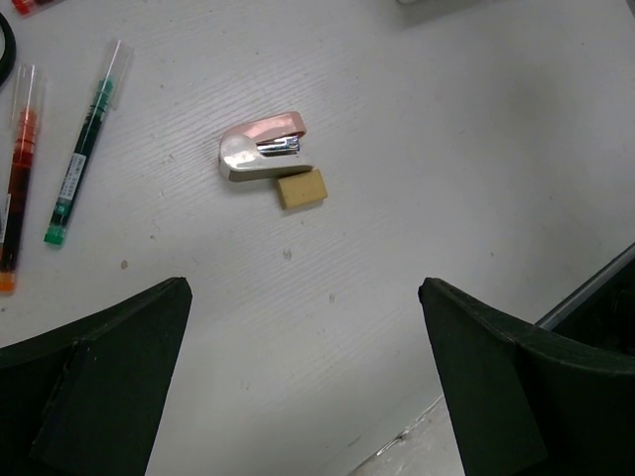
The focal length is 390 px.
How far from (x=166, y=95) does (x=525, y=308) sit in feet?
1.098

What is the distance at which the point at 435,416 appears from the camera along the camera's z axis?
0.297 metres

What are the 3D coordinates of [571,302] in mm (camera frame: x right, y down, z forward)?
(229, 54, 350)

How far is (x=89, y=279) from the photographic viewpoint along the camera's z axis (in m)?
0.244

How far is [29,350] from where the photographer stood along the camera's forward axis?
79 millimetres

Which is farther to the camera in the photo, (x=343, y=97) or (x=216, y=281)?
(x=343, y=97)

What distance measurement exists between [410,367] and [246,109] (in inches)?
9.08

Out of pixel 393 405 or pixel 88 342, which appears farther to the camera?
pixel 393 405

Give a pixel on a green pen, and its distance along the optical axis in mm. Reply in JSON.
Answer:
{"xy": [84, 149], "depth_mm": 244}

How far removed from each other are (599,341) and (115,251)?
404mm

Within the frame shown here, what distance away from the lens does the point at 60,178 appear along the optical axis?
245mm

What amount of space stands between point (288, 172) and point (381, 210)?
0.081m

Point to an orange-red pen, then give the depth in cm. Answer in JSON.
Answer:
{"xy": [18, 169], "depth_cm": 23.3}

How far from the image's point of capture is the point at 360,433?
11.11 inches

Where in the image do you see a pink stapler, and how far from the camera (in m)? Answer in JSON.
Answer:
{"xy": [263, 157], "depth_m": 0.258}

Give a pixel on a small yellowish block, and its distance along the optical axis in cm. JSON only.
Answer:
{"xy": [302, 187], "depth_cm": 27.9}

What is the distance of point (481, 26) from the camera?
35.8 cm

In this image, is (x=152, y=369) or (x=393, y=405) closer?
(x=152, y=369)

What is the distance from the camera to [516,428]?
80 mm

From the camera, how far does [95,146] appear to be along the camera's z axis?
253mm

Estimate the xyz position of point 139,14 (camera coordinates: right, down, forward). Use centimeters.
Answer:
(-12.7, -16.1, 27.0)
